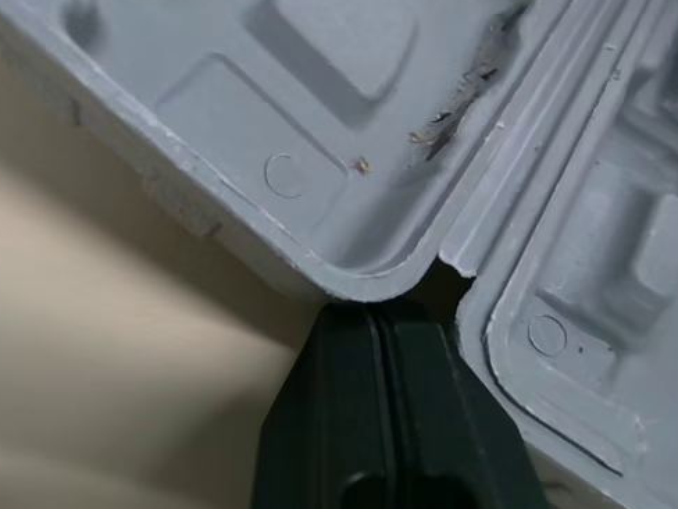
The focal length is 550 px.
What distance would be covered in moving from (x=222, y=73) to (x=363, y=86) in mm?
27

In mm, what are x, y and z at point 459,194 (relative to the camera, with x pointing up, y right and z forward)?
(10, 20, 92)

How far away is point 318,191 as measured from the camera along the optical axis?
0.098 m

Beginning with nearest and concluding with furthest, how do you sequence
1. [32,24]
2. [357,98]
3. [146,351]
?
[32,24] < [146,351] < [357,98]

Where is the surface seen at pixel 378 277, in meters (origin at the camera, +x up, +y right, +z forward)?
(-0.003, 0.006, 0.078)

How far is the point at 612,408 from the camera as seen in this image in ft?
0.302

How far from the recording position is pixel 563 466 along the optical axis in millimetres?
80

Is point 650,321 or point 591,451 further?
point 650,321

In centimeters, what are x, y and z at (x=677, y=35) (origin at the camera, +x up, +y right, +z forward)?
(5.4, 8.3, 13.8)

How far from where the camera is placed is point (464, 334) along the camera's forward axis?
0.270ft

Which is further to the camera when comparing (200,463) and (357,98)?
(357,98)

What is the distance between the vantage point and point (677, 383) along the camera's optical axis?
0.362 ft

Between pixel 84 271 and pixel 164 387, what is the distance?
2.2cm

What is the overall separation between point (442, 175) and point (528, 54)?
38 mm

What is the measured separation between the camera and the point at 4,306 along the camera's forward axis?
7.9cm

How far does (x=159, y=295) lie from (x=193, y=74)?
0.038 m

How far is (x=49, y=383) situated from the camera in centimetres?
7.9

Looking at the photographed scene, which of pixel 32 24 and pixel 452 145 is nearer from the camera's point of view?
pixel 32 24

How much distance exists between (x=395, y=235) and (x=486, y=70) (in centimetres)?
4.9

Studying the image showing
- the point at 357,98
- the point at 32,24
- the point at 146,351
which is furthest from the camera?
the point at 357,98

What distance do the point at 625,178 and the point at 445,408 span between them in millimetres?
87

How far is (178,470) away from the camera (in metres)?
0.082

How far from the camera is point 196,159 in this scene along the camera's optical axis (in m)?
0.076
